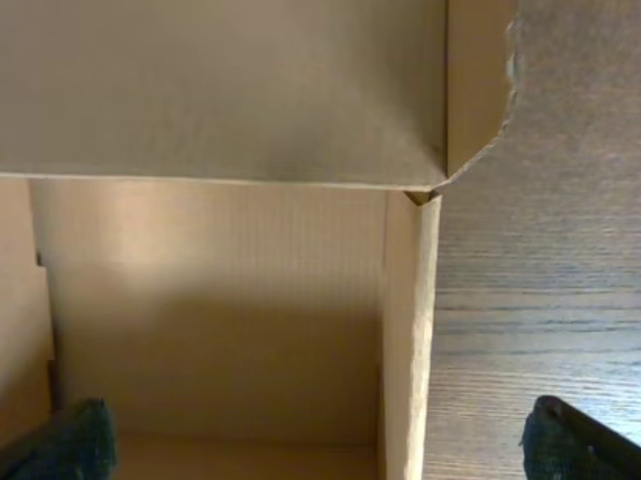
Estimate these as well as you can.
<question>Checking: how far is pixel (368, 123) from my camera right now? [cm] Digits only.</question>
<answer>11.2</answer>
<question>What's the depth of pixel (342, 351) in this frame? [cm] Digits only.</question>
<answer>23.1</answer>
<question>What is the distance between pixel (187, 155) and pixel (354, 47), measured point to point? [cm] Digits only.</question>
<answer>4.5</answer>
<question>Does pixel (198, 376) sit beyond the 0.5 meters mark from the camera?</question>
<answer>No.</answer>
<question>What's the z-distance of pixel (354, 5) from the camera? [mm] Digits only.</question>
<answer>115</answer>
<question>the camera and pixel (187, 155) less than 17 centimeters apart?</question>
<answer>Yes.</answer>
